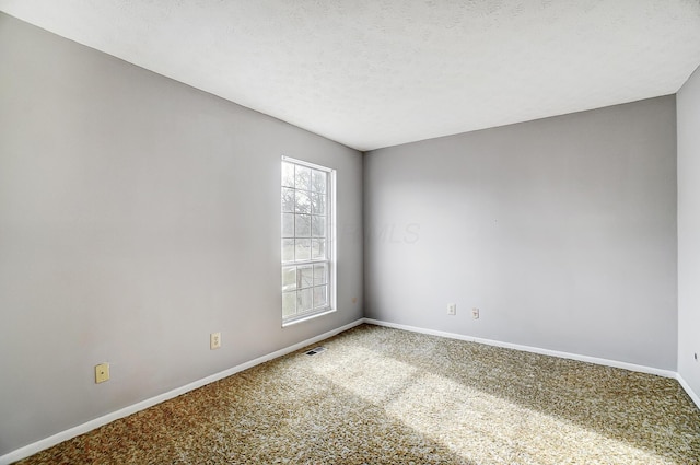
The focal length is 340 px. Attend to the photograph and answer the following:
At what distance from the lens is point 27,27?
197 cm

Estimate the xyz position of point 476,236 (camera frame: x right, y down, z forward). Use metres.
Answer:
(1.48, 0.05, 3.97)

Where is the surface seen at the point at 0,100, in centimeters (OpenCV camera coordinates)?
(-194, -73, 188)

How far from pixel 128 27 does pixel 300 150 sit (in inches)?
78.9

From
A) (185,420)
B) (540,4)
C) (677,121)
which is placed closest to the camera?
(540,4)

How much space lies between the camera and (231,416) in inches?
92.4

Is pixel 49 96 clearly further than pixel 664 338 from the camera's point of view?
No

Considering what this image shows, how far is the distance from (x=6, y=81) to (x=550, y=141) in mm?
4351

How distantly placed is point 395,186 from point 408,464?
3352mm

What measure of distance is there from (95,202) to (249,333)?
5.59 ft

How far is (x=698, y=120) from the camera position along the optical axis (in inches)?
98.3

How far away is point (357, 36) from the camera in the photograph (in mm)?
2107

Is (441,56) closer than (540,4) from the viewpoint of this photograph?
No

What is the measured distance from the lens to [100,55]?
7.43 ft

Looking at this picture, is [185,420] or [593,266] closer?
[185,420]

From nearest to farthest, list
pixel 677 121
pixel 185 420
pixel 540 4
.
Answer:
1. pixel 540 4
2. pixel 185 420
3. pixel 677 121

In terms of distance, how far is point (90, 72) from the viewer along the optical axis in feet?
7.29

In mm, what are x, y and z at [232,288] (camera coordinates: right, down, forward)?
(-1079, 512, 3104)

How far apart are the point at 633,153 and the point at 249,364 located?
4.10 metres

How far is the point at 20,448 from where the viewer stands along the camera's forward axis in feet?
6.24

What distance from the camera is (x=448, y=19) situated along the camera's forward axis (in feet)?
6.37

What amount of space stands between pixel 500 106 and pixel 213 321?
10.9 ft

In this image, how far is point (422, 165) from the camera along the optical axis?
437 cm
